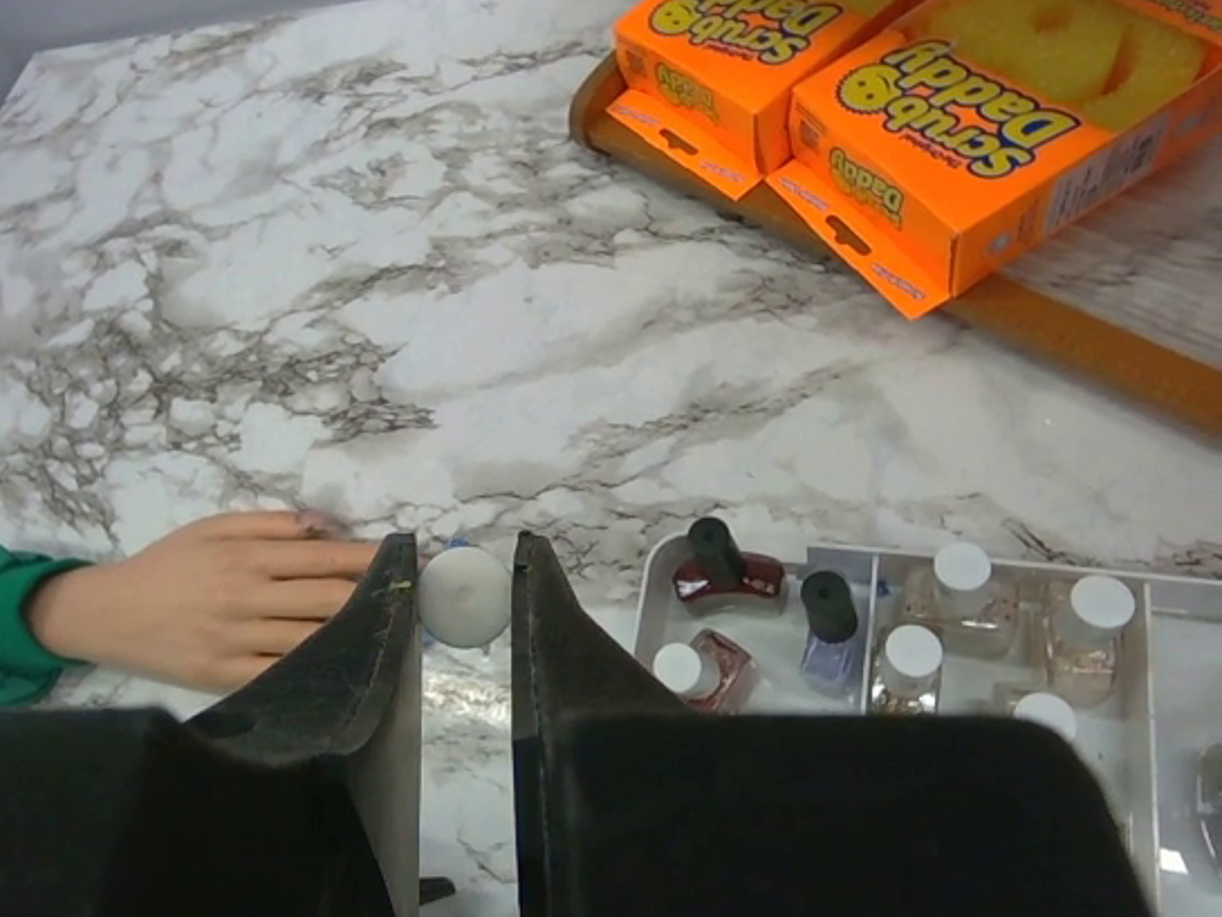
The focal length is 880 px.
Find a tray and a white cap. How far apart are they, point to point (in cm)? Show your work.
Tray: pixel (1144, 738), depth ~ 26.6 cm
White cap: pixel (463, 584), depth ~ 13.6 cm
Difference in the image plane ~ 21.3 cm
Depth difference = 26.6 - 13.6 = 13.0 cm
Total distance = sqrt(difference in the image plane**2 + depth difference**2) = sqrt(21.3**2 + 13.0**2) = 25.0 cm
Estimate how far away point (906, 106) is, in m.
0.345
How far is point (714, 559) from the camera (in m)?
0.297
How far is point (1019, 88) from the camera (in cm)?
33.2
